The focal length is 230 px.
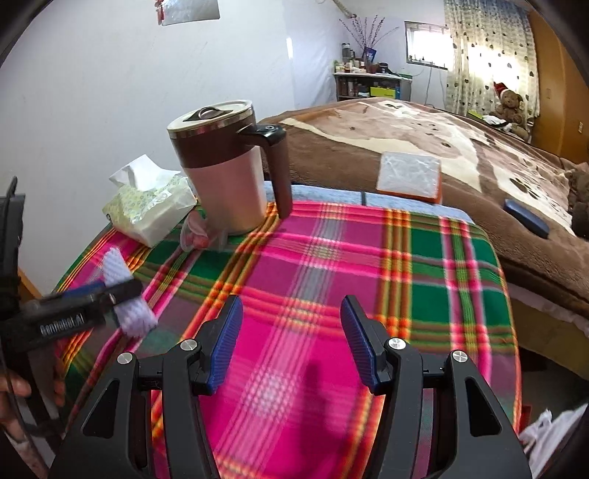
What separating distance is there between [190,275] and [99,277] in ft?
0.496

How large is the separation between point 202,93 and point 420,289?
4.509ft

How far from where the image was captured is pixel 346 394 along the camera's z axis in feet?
0.392

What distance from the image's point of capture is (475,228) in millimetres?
197

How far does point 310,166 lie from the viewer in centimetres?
47.2

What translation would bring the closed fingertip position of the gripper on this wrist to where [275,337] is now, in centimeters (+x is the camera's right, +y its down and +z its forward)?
(-1.1, 3.1, 2.8)

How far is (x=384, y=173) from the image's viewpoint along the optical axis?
0.292 m

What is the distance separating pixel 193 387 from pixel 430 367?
0.087 meters

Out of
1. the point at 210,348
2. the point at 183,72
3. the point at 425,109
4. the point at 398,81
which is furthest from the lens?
the point at 398,81

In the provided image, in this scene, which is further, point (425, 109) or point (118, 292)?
point (425, 109)

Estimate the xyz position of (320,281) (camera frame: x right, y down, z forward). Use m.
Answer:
(0.027, 0.030, 0.191)

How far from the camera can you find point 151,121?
2.892ft

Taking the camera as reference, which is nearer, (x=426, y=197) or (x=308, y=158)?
(x=426, y=197)

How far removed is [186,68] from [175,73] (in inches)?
2.65

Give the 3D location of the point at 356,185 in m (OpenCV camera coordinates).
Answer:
(0.128, -0.112, 0.406)

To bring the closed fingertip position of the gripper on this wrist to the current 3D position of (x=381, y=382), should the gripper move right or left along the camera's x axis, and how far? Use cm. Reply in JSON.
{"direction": "right", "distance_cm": 3.1}

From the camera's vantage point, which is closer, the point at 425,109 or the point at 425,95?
the point at 425,109

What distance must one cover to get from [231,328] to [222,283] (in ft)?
0.351

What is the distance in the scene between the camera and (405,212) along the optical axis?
0.748ft

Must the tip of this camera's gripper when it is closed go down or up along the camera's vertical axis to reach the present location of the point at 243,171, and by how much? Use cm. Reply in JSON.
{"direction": "up", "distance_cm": 10.5}

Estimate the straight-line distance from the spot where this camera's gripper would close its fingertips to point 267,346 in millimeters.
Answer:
46

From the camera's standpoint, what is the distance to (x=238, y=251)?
0.746 ft

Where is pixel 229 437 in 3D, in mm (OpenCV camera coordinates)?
(-38, 122, 103)

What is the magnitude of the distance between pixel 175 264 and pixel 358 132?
66.3 centimetres

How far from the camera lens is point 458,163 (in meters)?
0.481

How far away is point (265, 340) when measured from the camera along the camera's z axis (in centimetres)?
15.6

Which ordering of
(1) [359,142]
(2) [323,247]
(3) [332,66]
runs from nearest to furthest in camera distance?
(2) [323,247] < (1) [359,142] < (3) [332,66]
